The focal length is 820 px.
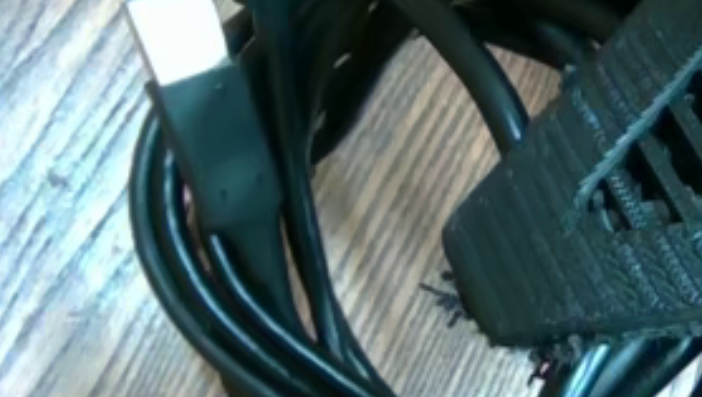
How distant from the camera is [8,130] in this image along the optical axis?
0.215m

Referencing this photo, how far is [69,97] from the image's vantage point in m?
0.219

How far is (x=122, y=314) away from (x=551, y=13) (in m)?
0.142

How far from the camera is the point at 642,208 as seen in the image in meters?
0.080

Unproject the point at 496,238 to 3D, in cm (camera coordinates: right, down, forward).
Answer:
(1.5, 0.4, 8.5)

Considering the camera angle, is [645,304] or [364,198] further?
[364,198]

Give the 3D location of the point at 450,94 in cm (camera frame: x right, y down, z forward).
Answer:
(2.9, -3.0, 23.6)

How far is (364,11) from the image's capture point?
11.7 cm

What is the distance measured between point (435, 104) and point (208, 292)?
12.2 cm

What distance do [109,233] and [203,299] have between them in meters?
0.095

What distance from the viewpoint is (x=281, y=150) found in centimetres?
12.5

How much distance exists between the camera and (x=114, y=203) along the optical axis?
21.6cm

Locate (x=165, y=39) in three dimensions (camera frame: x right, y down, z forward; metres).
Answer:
(-0.024, -0.021, 0.117)

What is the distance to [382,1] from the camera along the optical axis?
4.46 inches

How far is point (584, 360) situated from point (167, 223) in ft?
0.217

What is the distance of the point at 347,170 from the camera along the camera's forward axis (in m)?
0.227

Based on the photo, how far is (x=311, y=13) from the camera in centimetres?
12.0

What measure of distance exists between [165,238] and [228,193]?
0.012 metres

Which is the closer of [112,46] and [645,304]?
[645,304]

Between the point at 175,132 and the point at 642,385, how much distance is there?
0.070 m
